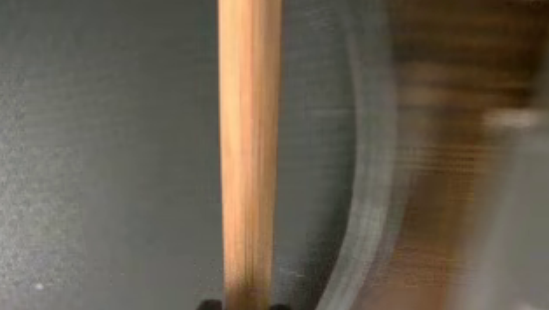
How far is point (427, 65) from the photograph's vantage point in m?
0.21

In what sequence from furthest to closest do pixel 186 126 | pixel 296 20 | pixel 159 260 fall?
pixel 159 260
pixel 186 126
pixel 296 20

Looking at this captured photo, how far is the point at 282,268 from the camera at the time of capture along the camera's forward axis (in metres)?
0.24

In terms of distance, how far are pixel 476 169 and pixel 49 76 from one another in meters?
0.17

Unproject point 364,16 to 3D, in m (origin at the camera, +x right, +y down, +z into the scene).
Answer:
(0.031, -0.048, 0.196)

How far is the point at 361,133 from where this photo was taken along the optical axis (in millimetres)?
211

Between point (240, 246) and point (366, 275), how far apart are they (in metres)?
0.17

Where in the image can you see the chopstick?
(250,74)

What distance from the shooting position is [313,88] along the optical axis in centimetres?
21.1

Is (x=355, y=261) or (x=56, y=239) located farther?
(x=56, y=239)

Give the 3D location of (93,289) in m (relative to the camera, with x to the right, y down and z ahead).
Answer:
(-0.083, 0.062, 0.260)

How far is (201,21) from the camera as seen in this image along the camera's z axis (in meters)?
0.21

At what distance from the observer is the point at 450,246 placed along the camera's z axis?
0.777ft

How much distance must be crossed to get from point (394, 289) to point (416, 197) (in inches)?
1.78

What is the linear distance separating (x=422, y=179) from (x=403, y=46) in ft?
0.17

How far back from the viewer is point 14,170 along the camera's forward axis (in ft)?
0.78

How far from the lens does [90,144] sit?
0.23m

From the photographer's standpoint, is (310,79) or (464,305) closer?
(310,79)
